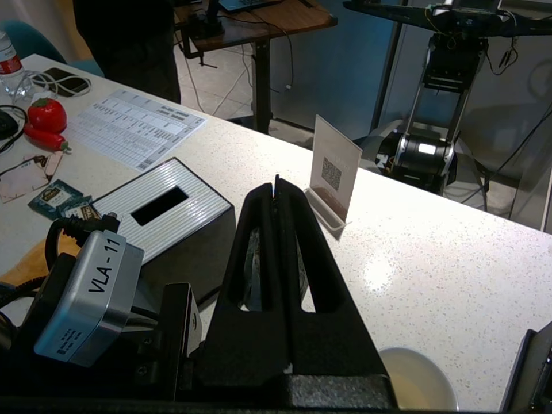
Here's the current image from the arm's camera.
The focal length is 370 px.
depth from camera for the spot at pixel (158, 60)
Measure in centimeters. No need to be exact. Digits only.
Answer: 110
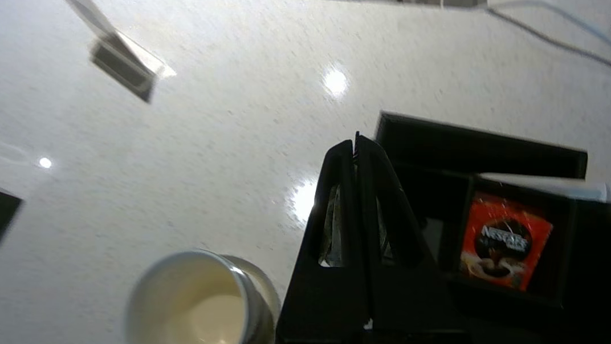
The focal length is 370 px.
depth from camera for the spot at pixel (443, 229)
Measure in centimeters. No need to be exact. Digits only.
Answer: 33
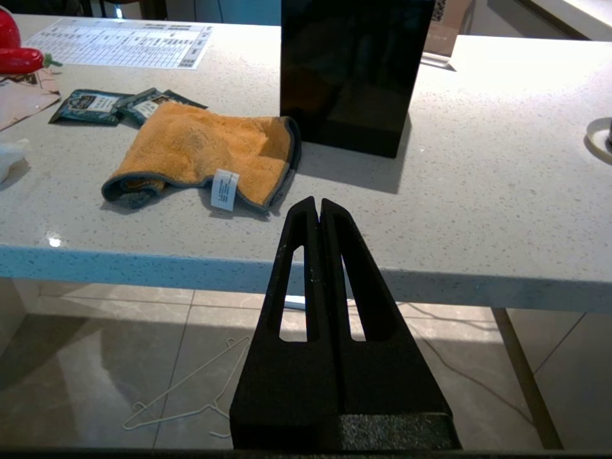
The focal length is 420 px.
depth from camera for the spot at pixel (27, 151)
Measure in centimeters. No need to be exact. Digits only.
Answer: 39
